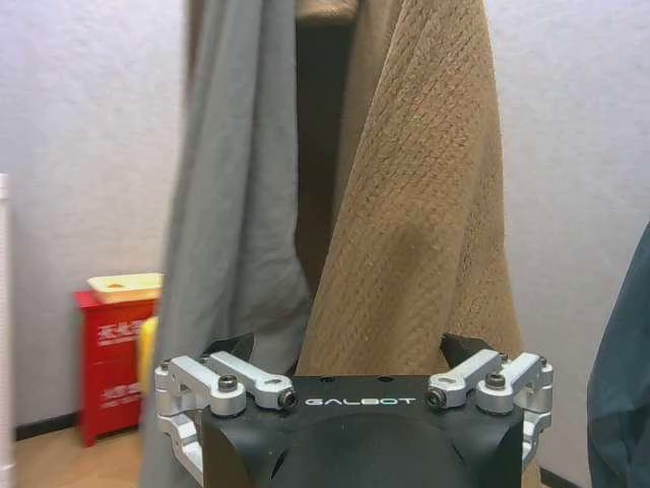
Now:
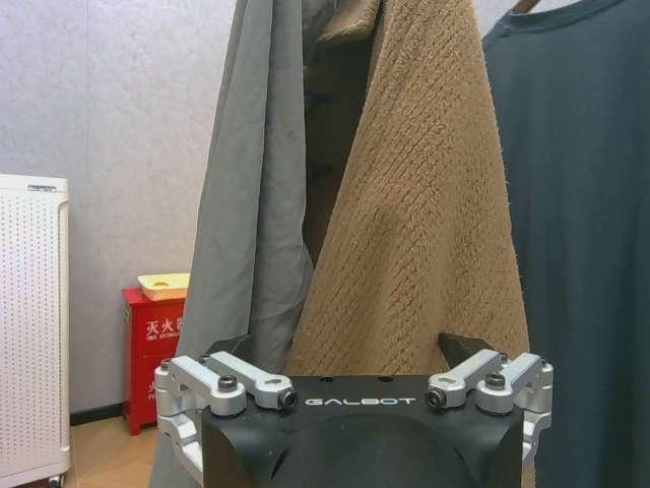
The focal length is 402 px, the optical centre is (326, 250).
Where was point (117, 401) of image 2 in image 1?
[67, 411]
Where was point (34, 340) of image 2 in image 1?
out of view
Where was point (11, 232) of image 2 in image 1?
out of view
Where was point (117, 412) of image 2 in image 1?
[67, 423]
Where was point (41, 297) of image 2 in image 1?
out of view
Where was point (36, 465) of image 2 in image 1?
out of view
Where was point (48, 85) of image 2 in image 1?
out of view
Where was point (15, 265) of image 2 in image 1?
out of view
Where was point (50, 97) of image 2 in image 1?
out of view
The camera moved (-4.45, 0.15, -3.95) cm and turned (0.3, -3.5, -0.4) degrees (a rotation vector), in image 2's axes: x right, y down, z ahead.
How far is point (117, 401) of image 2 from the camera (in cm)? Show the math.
In image 1: (67, 411)
Lens distortion: small
Without the rotation = (67, 411) rotated by (-0.3, 3.5, 0.4) degrees = (99, 406)
Disparity in x = 99 - 117 = -18 px
Pixels from centre = 99 - 326 = -227 px
Depth = (focal length * move right - pixels from centre * move ahead) / disparity = (402 * (-4.45) - (-227) * (-3.95)) / (-18) = (-1788.9 - 896.65) / (-18) = -2685.55 / (-18) = 149.2 cm
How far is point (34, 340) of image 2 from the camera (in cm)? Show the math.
In image 1: out of view, so can't triangulate
Depth by eye ~ 105.0 cm
